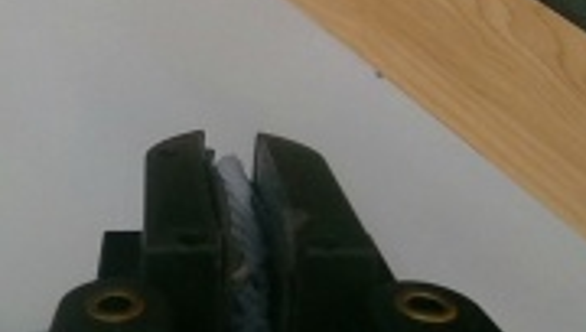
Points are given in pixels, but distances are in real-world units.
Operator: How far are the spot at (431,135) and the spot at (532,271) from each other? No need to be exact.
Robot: around 5 cm
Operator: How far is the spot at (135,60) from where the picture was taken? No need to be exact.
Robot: around 25 cm
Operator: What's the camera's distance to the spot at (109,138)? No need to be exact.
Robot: around 24 cm
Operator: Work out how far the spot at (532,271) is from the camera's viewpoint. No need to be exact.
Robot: around 23 cm
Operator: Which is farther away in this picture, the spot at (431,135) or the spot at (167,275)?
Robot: the spot at (431,135)
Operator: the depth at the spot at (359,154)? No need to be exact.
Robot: around 25 cm
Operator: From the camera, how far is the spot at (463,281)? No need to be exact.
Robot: around 23 cm
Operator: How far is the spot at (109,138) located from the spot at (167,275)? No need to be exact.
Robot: around 17 cm
